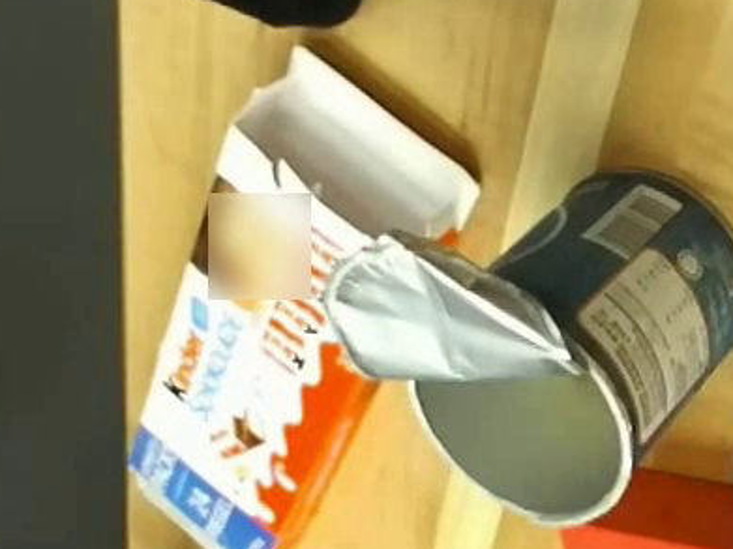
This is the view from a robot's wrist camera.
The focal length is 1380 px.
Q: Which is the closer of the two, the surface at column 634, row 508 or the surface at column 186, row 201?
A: the surface at column 634, row 508
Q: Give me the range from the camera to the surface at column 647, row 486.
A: approximately 19.5 in
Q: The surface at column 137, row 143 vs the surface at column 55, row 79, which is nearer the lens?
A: the surface at column 137, row 143
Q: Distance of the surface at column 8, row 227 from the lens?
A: approximately 107.1 in
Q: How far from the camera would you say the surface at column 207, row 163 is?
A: approximately 22.6 in
